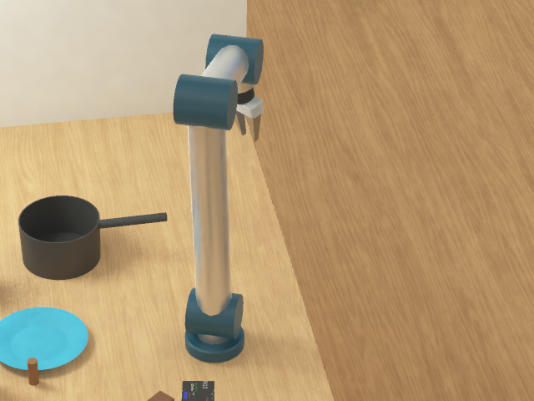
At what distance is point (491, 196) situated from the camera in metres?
5.950

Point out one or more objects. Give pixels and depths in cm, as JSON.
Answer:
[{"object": "plate", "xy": [41, 337], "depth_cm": 429.6}]

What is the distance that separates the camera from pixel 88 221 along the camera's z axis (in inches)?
180.67

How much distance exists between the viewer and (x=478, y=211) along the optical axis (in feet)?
19.293

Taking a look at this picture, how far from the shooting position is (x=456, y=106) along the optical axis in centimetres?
639.2

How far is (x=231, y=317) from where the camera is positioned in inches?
164.34

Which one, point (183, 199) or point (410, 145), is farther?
point (410, 145)

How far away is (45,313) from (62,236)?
0.325 m

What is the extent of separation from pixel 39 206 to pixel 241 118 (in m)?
0.583

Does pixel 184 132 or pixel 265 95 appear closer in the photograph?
pixel 184 132

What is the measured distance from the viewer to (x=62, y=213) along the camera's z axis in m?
4.603

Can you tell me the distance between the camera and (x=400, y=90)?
6.474 meters

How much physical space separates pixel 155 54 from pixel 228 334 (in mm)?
1084

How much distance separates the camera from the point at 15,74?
494.9 cm

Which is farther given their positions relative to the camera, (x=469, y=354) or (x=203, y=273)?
(x=469, y=354)

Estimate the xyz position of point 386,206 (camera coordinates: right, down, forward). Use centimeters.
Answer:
(38.6, 2.0, 589.8)

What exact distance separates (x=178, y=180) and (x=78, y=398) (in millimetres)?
888

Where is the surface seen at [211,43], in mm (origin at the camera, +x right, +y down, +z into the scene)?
(-127, -359, 4197)
